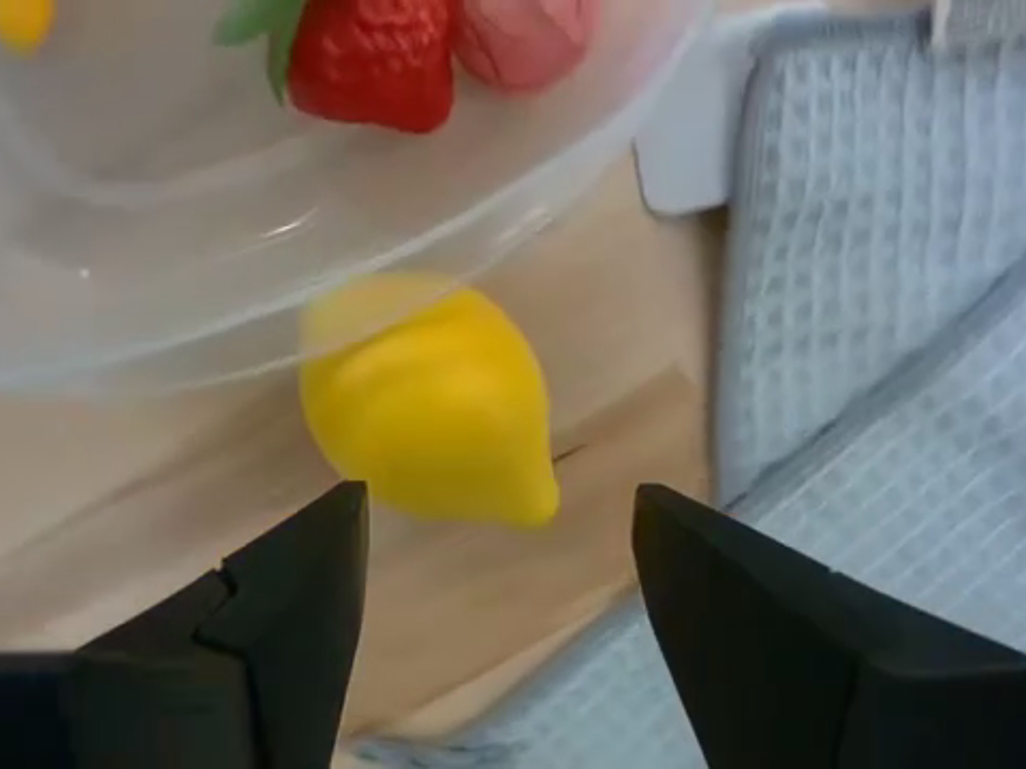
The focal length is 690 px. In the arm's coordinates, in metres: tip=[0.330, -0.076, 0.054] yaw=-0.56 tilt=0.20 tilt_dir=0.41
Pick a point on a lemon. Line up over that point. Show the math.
Lemon: at (430, 406)
Spot straight below the gripper: (485, 475)
Error right in the picture ≈ -0.011 m
Error up in the picture ≈ 0.013 m
Picture right, in the arm's axes = (cos(yaw), sin(yaw)) = (cos(-0.56), sin(-0.56)) = (0.847, -0.531)
Picture up, in the arm's axes = (-sin(yaw), cos(yaw)) = (0.531, 0.847)
Move = error right × picture right + error up × picture up = -0.011 × (0.847, -0.531) + 0.013 × (0.531, 0.847) = (-0.002, 0.017) m
Goal = tip + move = (0.330, -0.076) + (-0.002, 0.017) = (0.328, -0.059) m
Length of the move = √((-0.002)² + 0.017²) = 0.017 m
Lined up before moving (within 0.02 m)? 0.017 < 0.02, so yes
